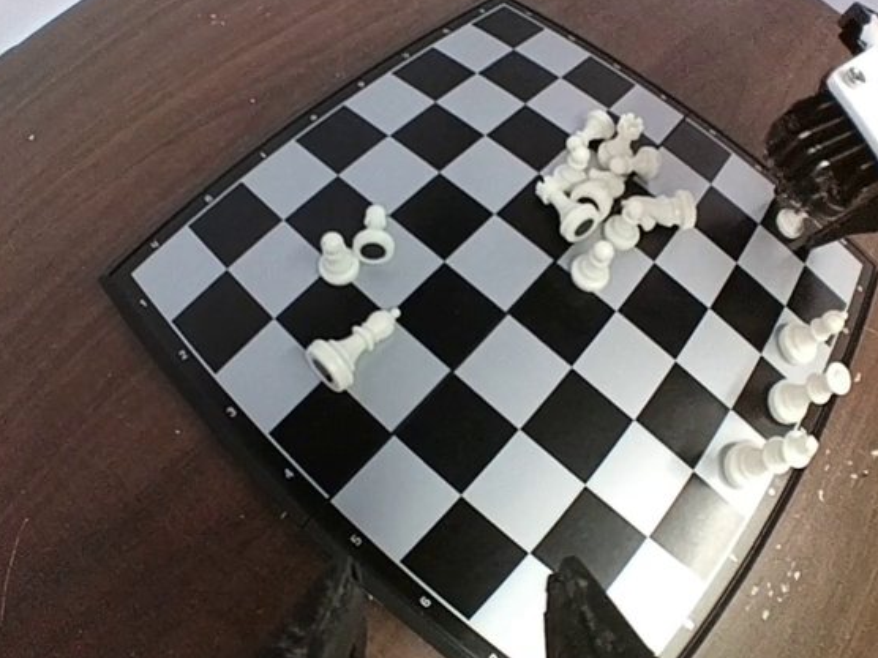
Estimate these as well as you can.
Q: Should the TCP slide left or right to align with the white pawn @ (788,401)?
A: right
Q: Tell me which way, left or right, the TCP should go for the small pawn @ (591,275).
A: right
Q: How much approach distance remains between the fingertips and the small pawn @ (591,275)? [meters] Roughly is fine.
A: about 0.13m
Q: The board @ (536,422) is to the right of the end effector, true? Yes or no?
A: yes
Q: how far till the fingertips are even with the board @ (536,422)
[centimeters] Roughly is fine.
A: about 9cm
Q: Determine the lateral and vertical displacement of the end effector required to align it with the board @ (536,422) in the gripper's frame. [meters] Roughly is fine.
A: right 0.03m / down 0.03m
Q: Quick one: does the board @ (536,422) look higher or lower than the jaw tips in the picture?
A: higher
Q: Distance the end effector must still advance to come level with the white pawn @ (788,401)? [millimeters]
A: about 91mm
